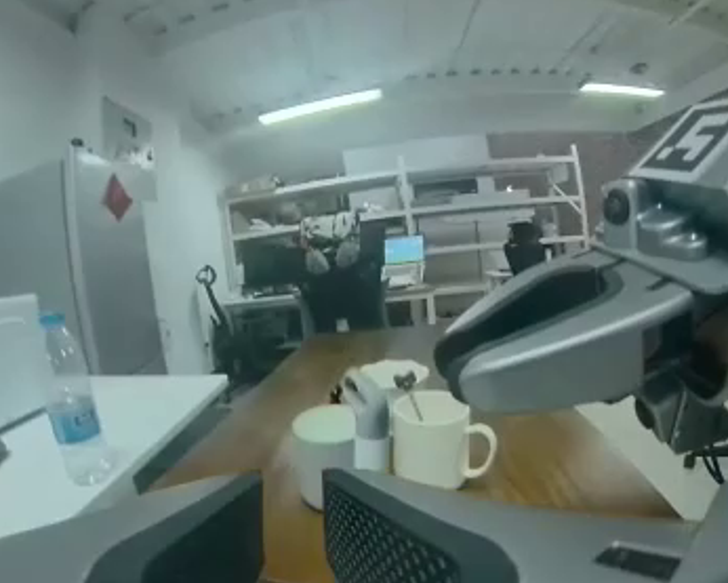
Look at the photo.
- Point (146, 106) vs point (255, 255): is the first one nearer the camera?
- Yes.
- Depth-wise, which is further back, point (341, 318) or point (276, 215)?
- Point (276, 215).
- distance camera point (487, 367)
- 0.13 m.
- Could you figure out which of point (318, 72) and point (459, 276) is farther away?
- Point (459, 276).
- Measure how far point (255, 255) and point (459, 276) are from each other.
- 3.07 m.
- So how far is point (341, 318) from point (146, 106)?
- 2.05 m.
